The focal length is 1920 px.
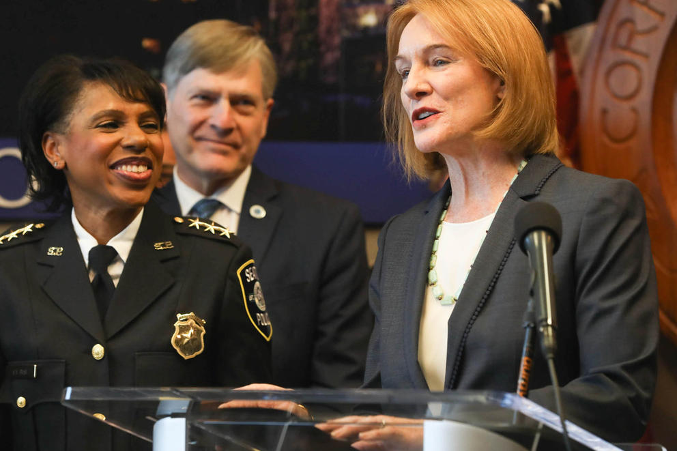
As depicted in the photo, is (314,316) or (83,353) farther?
(314,316)

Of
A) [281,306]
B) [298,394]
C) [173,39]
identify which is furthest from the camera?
[173,39]

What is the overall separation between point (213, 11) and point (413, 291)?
3640 millimetres

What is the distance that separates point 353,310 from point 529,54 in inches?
90.6

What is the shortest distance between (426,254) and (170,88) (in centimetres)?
300

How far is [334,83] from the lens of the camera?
7832mm

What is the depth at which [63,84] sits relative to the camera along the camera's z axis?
5.13 meters

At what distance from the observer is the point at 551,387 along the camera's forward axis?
11.9 ft

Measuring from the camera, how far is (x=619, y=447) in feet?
10.8

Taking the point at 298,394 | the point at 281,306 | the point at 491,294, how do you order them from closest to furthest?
1. the point at 298,394
2. the point at 491,294
3. the point at 281,306

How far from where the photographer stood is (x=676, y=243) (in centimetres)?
685

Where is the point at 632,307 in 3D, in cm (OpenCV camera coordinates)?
(58, 16, 378)

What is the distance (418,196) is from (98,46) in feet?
4.71

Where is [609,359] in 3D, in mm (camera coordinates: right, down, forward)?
(526, 260, 3729)

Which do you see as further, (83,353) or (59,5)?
(59,5)

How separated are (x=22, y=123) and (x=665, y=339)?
9.51ft

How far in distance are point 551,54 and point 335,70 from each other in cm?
89

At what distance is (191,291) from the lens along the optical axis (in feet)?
16.1

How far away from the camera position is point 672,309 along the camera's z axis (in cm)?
688

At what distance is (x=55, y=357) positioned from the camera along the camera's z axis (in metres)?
4.66

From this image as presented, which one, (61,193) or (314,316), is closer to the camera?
(61,193)

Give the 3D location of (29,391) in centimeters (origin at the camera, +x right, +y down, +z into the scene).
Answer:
(-75, 40, 464)

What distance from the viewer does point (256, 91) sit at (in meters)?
7.20
